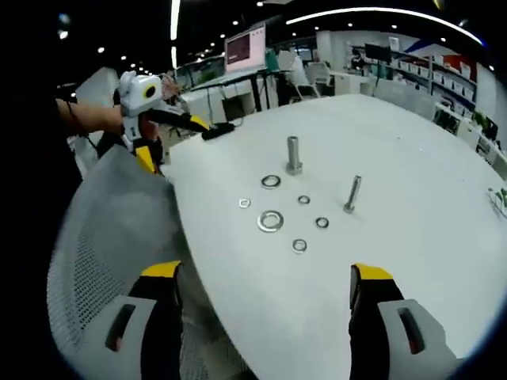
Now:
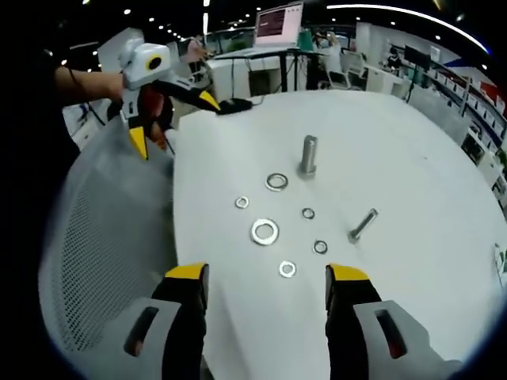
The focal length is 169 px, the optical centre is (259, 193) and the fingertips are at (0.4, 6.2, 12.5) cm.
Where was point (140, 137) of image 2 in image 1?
[146, 154]
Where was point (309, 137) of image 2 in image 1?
[290, 137]
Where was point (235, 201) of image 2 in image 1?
[238, 203]
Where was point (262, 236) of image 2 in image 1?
[269, 225]
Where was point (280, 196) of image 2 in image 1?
[276, 192]
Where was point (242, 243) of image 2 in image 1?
[253, 233]
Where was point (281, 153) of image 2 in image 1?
[269, 157]
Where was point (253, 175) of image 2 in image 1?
[249, 180]
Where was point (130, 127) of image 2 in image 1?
[135, 148]
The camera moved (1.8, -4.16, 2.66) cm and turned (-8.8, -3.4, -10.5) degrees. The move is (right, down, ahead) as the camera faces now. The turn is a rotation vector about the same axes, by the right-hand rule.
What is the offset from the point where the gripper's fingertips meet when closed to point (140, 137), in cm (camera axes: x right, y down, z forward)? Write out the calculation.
Same point in image 1: (146, 154)
Lens distortion: large, but it has little effect on this depth
With the camera's turn undone = (146, 154) rotated by (8.8, 3.4, 10.5) degrees = (165, 108)
Disparity in y = 108 - 137 = -29 px
Pixels from centre = 108 - 193 = -85 px
Depth = (focal length * move down - pixels from centre * move ahead) / disparity = (169 * (-4.16) - (-85) * 2.66) / (-29) = (-703.04 - (-226.1)) / (-29) = -476.94 / (-29) = 16.4 cm
Right of the camera: about -14.8 cm
Down from the camera: about -7.1 cm
From the fingertips = (right, down, depth) - fingertips = (-14.8, -7.1, 16.4) - (0.4, 6.2, 12.5) = (-15.2, -13.3, 3.9) cm
Between the fingers? no
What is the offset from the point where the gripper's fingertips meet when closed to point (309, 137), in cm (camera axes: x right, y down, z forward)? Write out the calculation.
Same point in image 1: (290, 137)
Lens distortion: small
With the camera's turn undone = (290, 137) rotated by (8.8, 3.4, 10.5) degrees = (316, 114)
Disparity in y = 114 - 137 = -23 px
Pixels from centre = 114 - 193 = -79 px
Depth = (focal length * move down - pixels from centre * move ahead) / disparity = (169 * (-4.16) - (-79) * 2.66) / (-23) = (-703.04 - (-210.14)) / (-23) = -492.9 / (-23) = 21.4 cm
Right of the camera: about 6.8 cm
Down from the camera: about -7.7 cm
From the fingertips = (right, down, depth) - fingertips = (6.8, -7.7, 21.4) - (0.4, 6.2, 12.5) = (6.4, -13.9, 8.9) cm
Between the fingers? no
